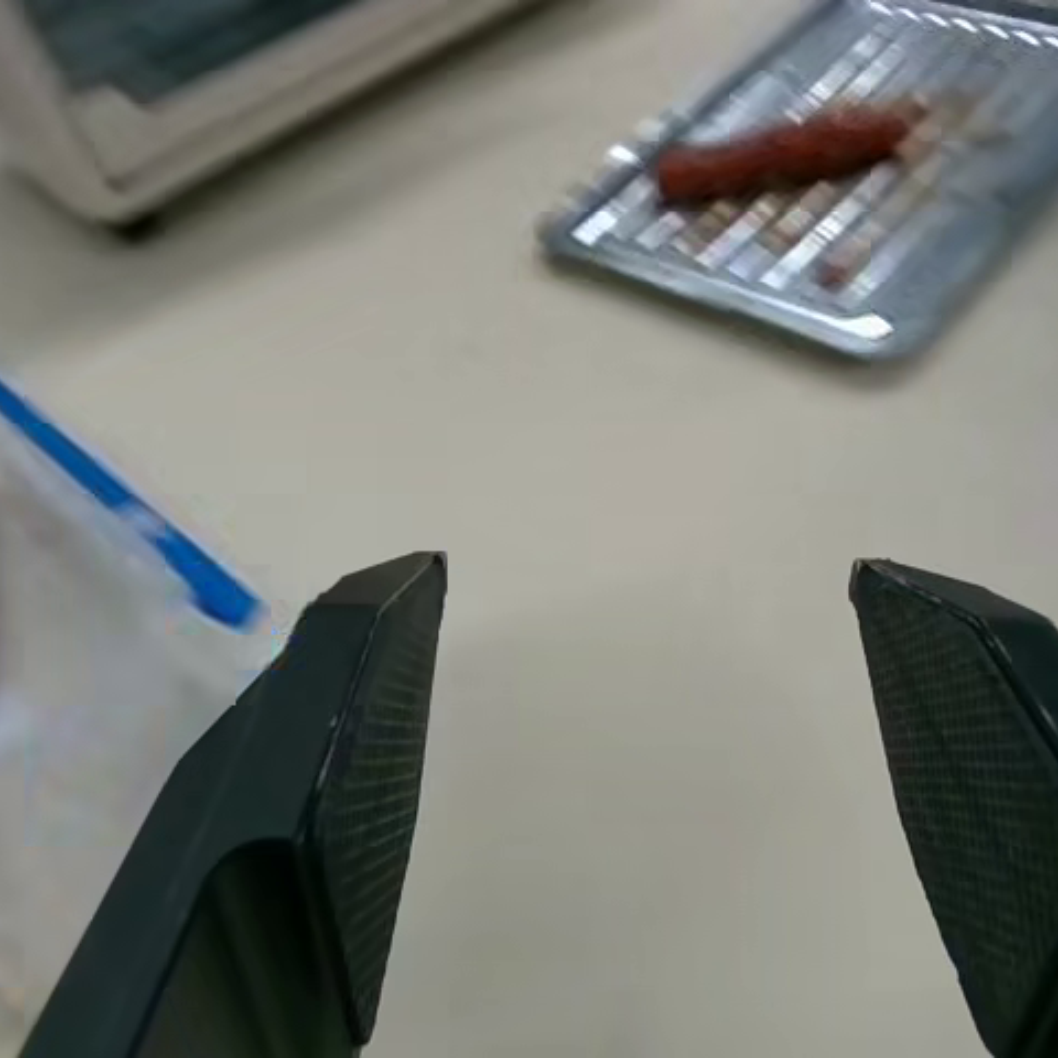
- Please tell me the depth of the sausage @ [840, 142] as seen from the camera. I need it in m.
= 0.290
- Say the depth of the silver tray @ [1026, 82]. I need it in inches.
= 12.3
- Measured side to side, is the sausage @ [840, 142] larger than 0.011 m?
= Yep
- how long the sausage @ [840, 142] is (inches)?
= 3.6
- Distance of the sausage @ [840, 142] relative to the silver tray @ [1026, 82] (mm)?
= 86
